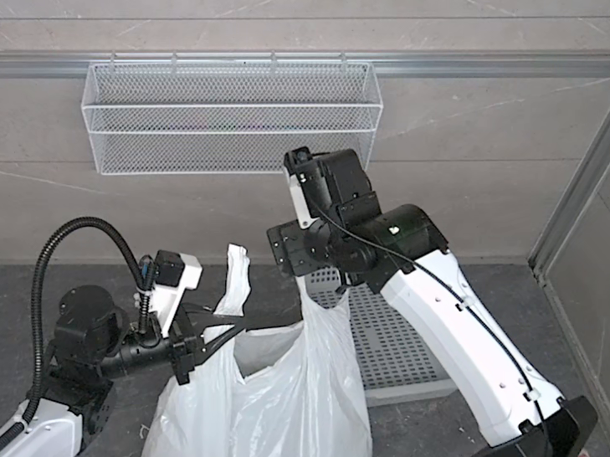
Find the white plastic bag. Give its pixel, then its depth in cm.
(265, 433), 82.0 cm
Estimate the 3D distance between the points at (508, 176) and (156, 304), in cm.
77.0
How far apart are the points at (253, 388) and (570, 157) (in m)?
0.74
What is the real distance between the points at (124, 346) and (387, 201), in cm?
67.7
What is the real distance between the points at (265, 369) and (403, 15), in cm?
55.5
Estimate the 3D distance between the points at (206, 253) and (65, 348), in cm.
18.5
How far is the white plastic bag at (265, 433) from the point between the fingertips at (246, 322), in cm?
17.1
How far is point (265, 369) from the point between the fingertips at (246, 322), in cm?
10.4
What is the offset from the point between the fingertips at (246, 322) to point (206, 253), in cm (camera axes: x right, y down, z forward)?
-4.7, -7.9, -5.8
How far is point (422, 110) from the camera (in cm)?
101.6
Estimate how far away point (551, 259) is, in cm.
124.6
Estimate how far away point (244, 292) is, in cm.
70.4
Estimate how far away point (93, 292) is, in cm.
64.6
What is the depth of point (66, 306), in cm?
63.4
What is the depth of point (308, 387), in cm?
83.4
